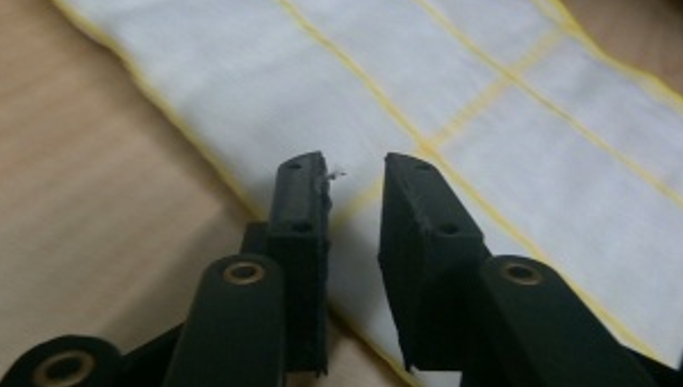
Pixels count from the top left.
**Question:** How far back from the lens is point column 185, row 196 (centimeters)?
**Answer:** 11cm

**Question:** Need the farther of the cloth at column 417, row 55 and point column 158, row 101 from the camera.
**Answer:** the cloth at column 417, row 55

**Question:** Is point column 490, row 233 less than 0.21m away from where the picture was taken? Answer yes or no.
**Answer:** yes

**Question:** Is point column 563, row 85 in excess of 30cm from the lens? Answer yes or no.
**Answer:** no

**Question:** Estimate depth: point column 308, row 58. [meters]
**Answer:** 0.15m

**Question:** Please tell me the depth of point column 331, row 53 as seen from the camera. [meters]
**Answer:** 0.15m

